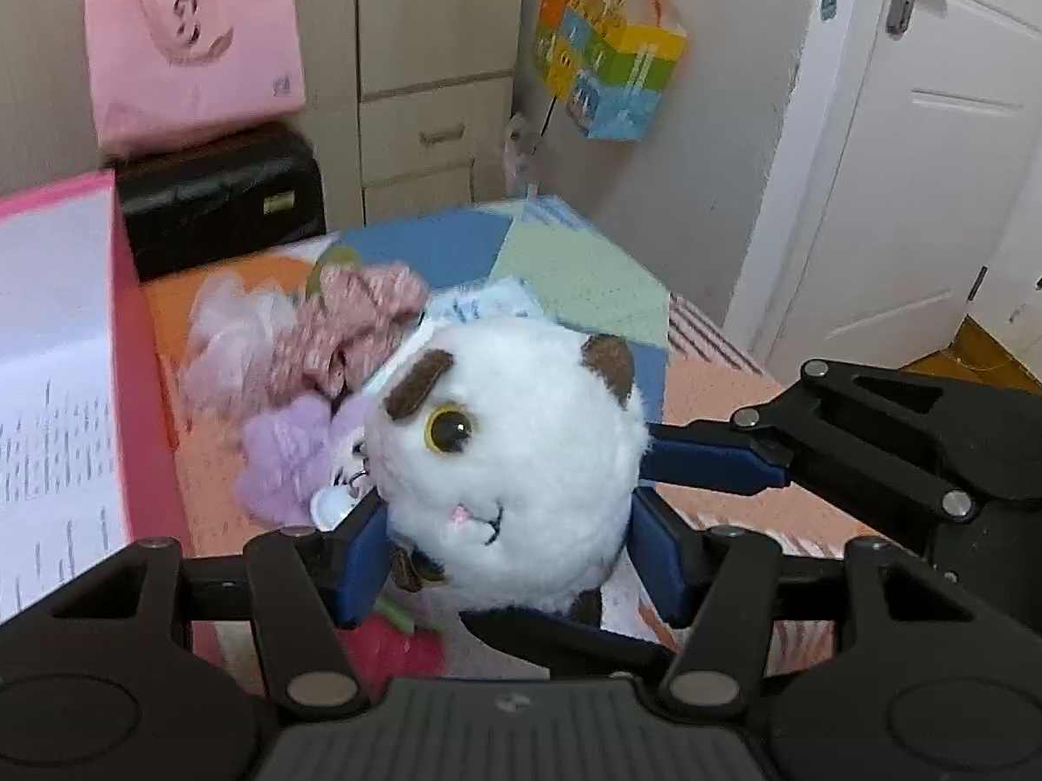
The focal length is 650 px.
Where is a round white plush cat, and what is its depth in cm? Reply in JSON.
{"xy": [507, 482], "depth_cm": 12.6}
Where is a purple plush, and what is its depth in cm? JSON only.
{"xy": [293, 448], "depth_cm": 25.8}
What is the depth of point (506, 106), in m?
1.293
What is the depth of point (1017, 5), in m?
0.771
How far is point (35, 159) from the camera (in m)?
0.792
